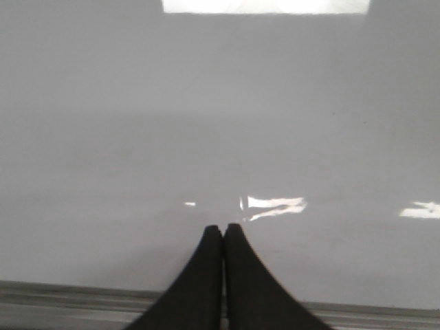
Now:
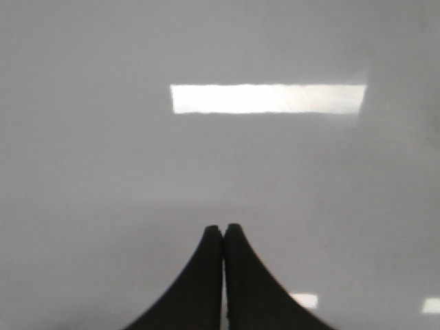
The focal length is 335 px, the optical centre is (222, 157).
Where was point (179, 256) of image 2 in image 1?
[165, 123]
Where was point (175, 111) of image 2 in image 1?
out of view
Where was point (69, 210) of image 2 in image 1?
[28, 66]
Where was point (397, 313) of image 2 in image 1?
[409, 185]
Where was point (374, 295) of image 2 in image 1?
[385, 166]
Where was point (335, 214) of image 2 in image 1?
[351, 76]
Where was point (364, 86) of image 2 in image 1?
out of view
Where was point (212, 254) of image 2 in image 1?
on the gripper
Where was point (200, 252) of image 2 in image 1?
on the gripper
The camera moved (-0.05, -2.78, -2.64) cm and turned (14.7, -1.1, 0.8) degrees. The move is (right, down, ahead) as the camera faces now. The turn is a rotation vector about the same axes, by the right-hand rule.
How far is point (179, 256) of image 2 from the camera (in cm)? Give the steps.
Same point in image 1: (165, 123)
Lens distortion: small
Corrected for the turn = (165, 123) rotated by (-14.7, 1.1, -0.8) degrees = (171, 210)
Parallax in y = 210 − 256 = -46 px
Pixels from centre = 210 − 157 = 53 px
Depth = (focal length × move down − pixels from centre × move ahead) / parallax = (335 × (-2.78) − 53 × (-2.64)) / (-46) = (-931.3 − (-139.92)) / (-46) = -791.38 / (-46) = 17.2 cm
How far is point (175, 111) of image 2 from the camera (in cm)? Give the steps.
Same point in image 1: out of view, so can't triangulate
Estimated depth ≈ 20.3 cm
